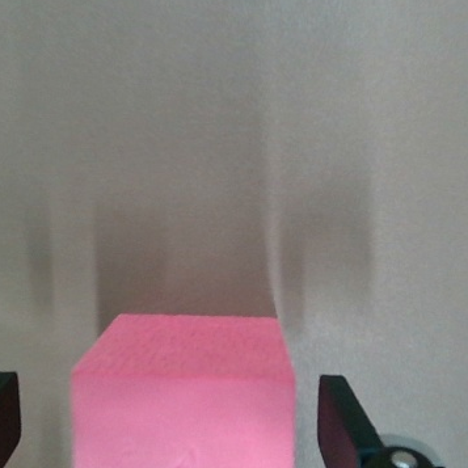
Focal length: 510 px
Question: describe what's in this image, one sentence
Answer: A pink block sits on a plain grey surface between two dark gripper fingers at the edges of the view.

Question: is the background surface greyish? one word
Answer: Yes

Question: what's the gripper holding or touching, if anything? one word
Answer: Nothing

